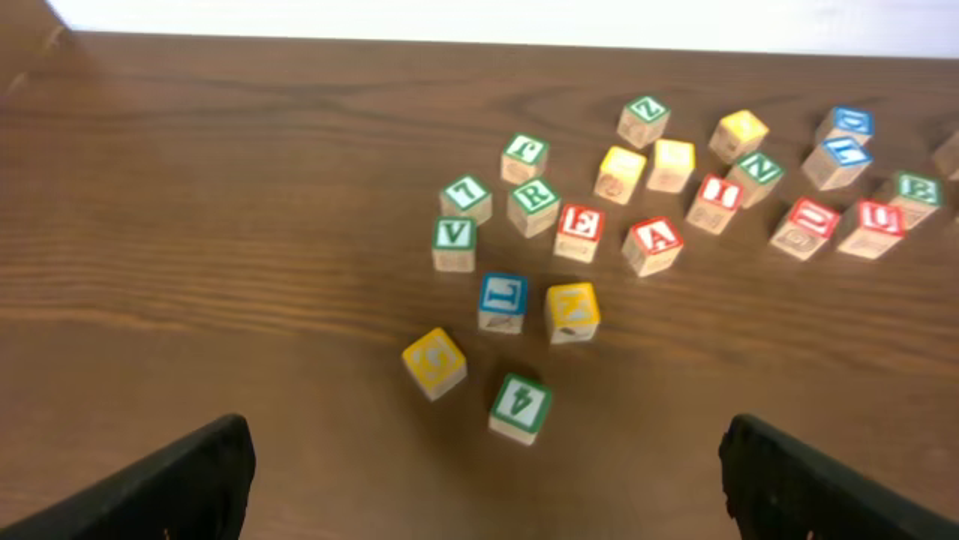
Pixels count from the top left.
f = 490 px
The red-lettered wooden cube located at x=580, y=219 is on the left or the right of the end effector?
I'd say right.
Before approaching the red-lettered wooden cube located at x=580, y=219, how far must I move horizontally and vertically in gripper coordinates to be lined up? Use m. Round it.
The gripper should go 0.07m right and 0.05m down.
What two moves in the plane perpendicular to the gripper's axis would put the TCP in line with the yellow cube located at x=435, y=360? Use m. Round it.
It's 0.03m left and 0.11m down in the gripper's frame.
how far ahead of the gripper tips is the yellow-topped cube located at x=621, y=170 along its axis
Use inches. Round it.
About 12in along the axis.
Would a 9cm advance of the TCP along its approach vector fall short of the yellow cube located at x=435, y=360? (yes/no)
yes
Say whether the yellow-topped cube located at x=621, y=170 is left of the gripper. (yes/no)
no
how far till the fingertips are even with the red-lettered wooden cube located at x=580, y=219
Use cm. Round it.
About 27cm along the axis.
